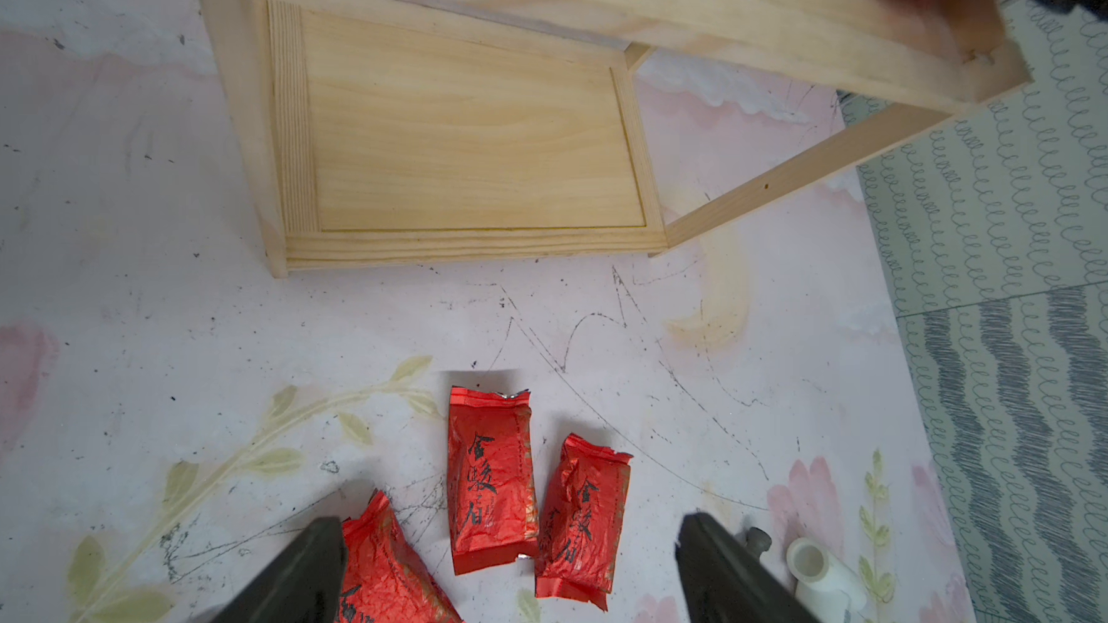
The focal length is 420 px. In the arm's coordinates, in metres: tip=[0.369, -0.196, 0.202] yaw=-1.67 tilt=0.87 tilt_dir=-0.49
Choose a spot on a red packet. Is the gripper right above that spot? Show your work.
Red packet: pixel (491, 486)
Where the gripper would land: (388, 481)
Offset right in the picture ≈ 0.058 m
Offset up in the picture ≈ -0.003 m
Picture right, in the arm's axes = (cos(yaw), sin(yaw)) = (cos(-1.67), sin(-1.67)) = (-0.099, -0.995)
Picture up, in the arm's axes = (-sin(yaw), cos(yaw)) = (0.995, -0.099)
Move = offset right × picture right + offset up × picture up = 0.058 × (-0.099, -0.995) + (-0.003) × (0.995, -0.099) = (-0.009, -0.057) m
Goal = tip + move = (0.369, -0.196) + (-0.009, -0.057) = (0.360, -0.253) m
Length of the move = √((-0.009)² + (-0.057)²) = 0.058 m
Lined up (within 0.02 m)? 0.058 ≥ 0.02, so no
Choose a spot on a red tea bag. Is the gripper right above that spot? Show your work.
Red tea bag: pixel (588, 484)
Where the gripper would land: (388, 481)
Offset right in the picture ≈ 0.127 m
Offset up in the picture ≈ -0.004 m
Picture right, in the arm's axes = (cos(yaw), sin(yaw)) = (cos(-1.67), sin(-1.67)) = (-0.099, -0.995)
Picture up, in the arm's axes = (-sin(yaw), cos(yaw)) = (0.995, -0.099)
Move = offset right × picture right + offset up × picture up = 0.127 × (-0.099, -0.995) + (-0.004) × (0.995, -0.099) = (-0.017, -0.126) m
Goal = tip + move = (0.369, -0.196) + (-0.017, -0.126) = (0.352, -0.322) m
Length of the move = √((-0.017)² + (-0.126)²) = 0.127 m
Lined up (within 0.02 m)? 0.127 ≥ 0.02, so no
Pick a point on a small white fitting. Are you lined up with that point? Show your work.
Small white fitting: pixel (830, 590)
Where the gripper would land: (388, 481)
Offset right in the picture ≈ 0.356 m
Offset up in the picture ≈ -0.089 m
Picture right, in the arm's axes = (cos(yaw), sin(yaw)) = (cos(-1.67), sin(-1.67)) = (-0.099, -0.995)
Picture up, in the arm's axes = (-sin(yaw), cos(yaw)) = (0.995, -0.099)
Move = offset right × picture right + offset up × picture up = 0.356 × (-0.099, -0.995) + (-0.089) × (0.995, -0.099) = (-0.124, -0.345) m
Goal = tip + move = (0.369, -0.196) + (-0.124, -0.345) = (0.245, -0.541) m
Length of the move = √((-0.124)² + (-0.345)²) = 0.367 m
Lined up (within 0.02 m)? 0.367 ≥ 0.02, so no
